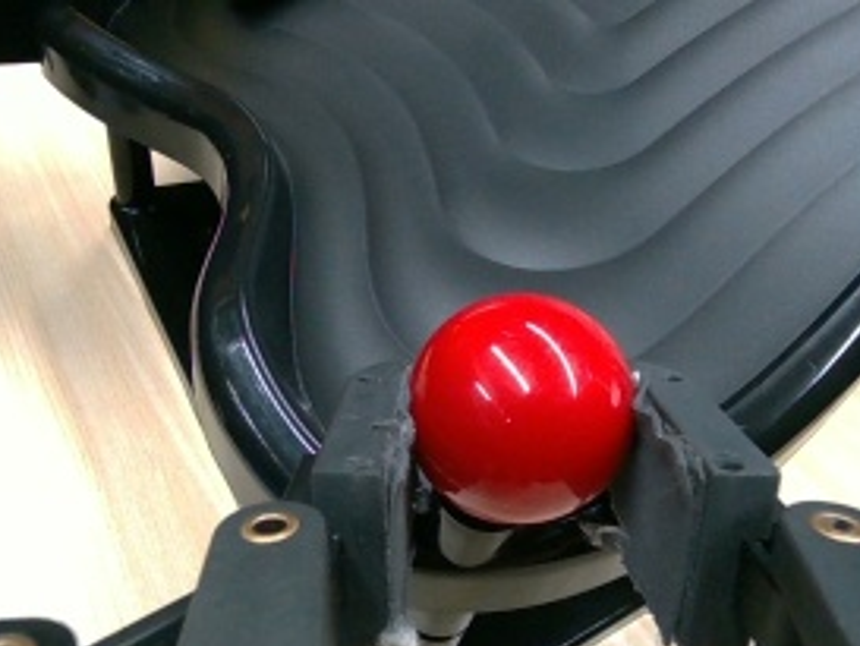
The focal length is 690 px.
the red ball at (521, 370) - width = 2.7 cm
